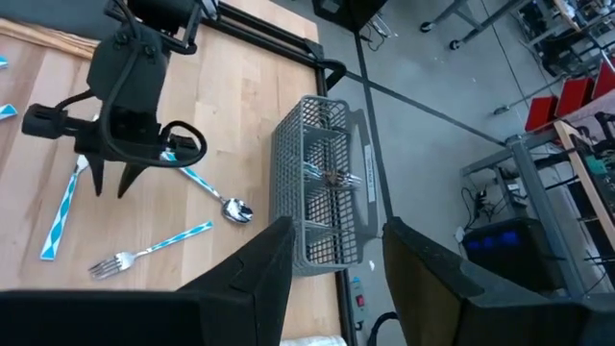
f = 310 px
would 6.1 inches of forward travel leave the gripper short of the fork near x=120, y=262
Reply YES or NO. YES
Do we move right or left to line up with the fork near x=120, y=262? left
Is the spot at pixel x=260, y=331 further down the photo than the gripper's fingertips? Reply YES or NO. YES
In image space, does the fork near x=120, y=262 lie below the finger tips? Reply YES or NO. YES
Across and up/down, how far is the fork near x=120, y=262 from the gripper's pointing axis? 10.8 inches left, then 8.3 inches down
